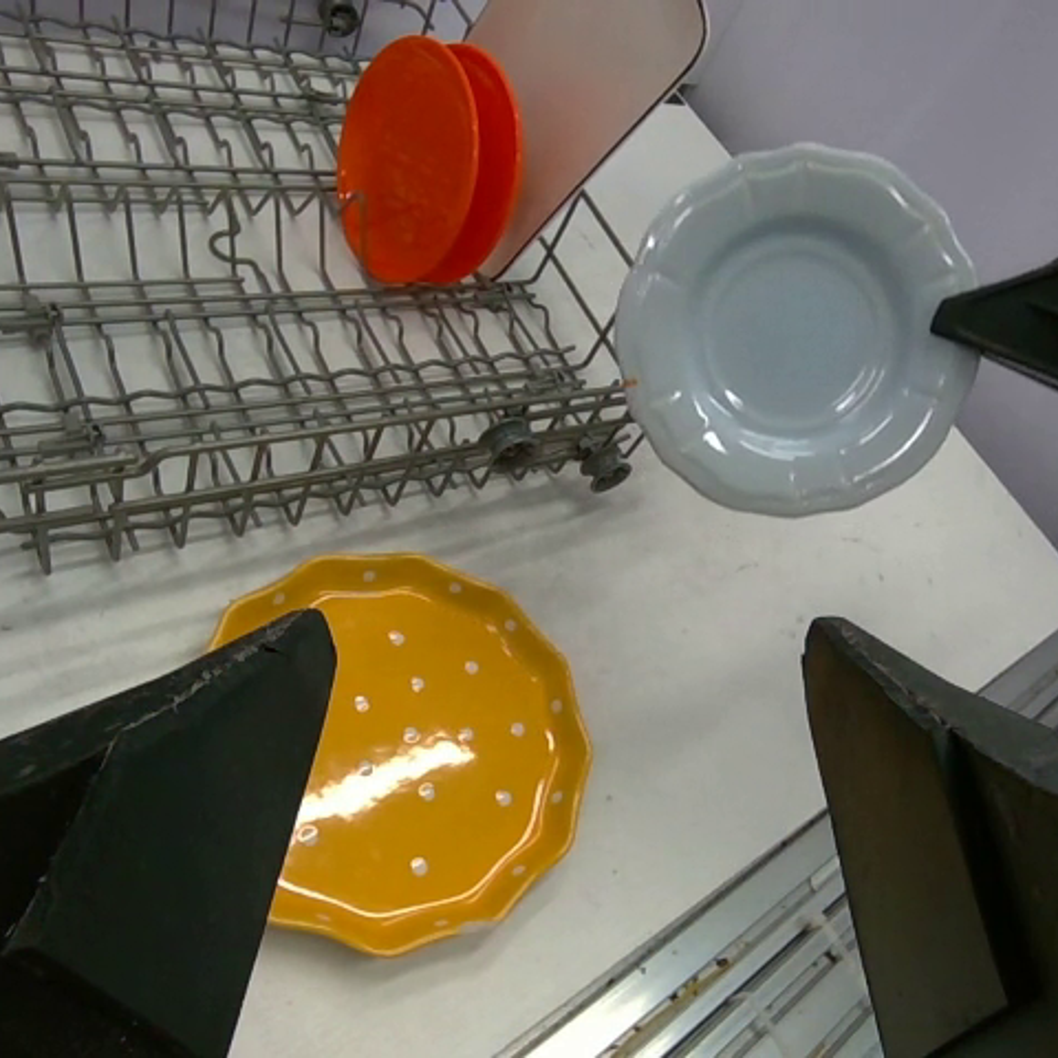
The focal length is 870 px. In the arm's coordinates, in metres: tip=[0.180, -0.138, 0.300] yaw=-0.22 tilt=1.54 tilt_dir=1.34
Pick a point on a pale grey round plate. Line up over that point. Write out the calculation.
Pale grey round plate: pixel (794, 327)
Spot straight below the gripper: (284, 958)
Offset right in the picture ~ 0.123 m
Offset up in the picture ~ 0.213 m
Picture right, in the arm's axes = (cos(yaw), sin(yaw)) = (cos(-0.22), sin(-0.22)) = (0.976, -0.218)
Picture up, in the arm's axes = (-sin(yaw), cos(yaw)) = (0.218, 0.976)
Move = offset right * picture right + offset up * picture up = 0.123 * (0.976, -0.218) + 0.213 * (0.218, 0.976) = (0.166, 0.181) m
Goal = tip + move = (0.180, -0.138) + (0.166, 0.181) = (0.346, 0.043) m
Distance to move = sqrt(0.166**2 + 0.181**2) = 0.246 m
Lined up before the move (within 0.02 m)? 0.246 >= 0.02, so no
